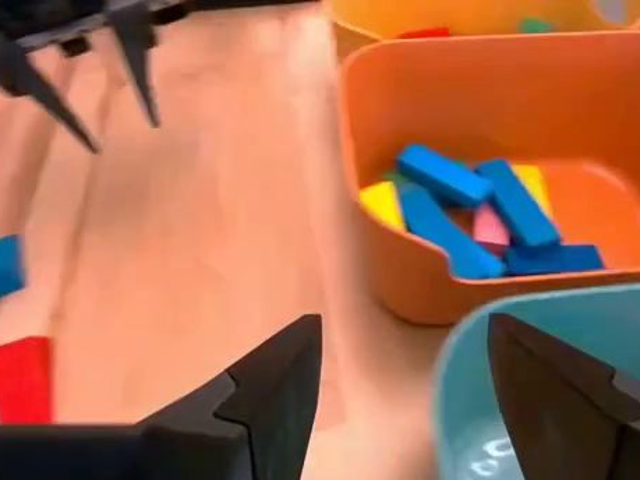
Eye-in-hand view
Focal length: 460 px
Does the red block at (20,360) sit sideways between the blue block at (435,172) and the image's right edge?
A. no B. yes
Answer: A. no
To decrease the gap between the red block at (20,360) and the blue block at (435,172) by moving only the red block at (20,360), do I sweep it left or right in the image?
A. left B. right
Answer: B. right
After flipping this image so left swaps with right, is the orange bin at (587,105) on the right or left?
A. left B. right
Answer: A. left
Moving your eyes downward from the top of the picture, which do you hit first: the blue block at (435,172) or the red block at (20,360)?
A. the red block B. the blue block
Answer: B. the blue block
